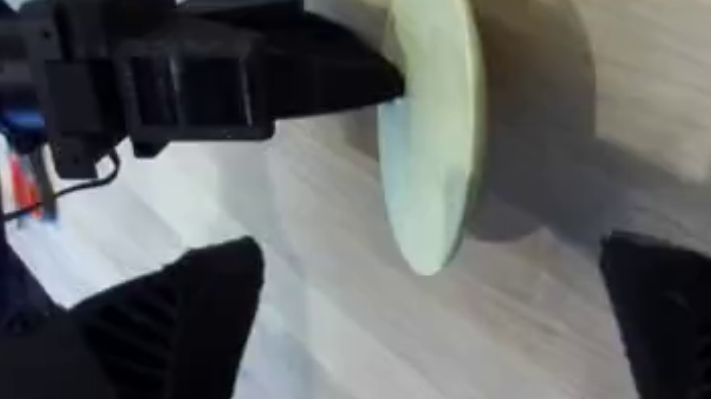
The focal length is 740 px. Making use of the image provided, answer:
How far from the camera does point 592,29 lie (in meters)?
0.237

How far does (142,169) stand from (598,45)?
1.259ft

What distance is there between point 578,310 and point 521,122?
7.3 cm

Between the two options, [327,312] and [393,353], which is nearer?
[393,353]

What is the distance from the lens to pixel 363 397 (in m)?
0.393

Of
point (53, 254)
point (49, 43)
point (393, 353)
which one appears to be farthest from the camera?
point (53, 254)

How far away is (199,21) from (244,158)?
0.473 ft

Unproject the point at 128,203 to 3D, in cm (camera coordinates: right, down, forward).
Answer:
(-17.0, 0.3, 57.8)

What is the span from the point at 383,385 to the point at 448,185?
165 millimetres

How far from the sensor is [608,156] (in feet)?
0.797

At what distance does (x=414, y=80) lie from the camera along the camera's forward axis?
0.288 meters

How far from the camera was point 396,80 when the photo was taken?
294 mm

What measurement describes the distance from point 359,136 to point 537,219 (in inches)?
4.10

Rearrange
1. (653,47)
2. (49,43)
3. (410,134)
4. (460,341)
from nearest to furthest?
(653,47)
(49,43)
(410,134)
(460,341)

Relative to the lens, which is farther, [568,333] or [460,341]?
[460,341]

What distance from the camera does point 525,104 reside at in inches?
10.44

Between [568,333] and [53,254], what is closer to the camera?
[568,333]

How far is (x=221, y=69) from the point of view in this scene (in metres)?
0.269

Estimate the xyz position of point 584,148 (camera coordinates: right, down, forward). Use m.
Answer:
(0.079, -0.018, 0.250)

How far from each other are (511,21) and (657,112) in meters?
0.065

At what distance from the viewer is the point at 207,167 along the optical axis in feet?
1.538

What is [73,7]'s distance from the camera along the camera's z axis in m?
0.261

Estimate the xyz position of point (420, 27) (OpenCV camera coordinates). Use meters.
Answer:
(0.024, -0.063, 0.271)
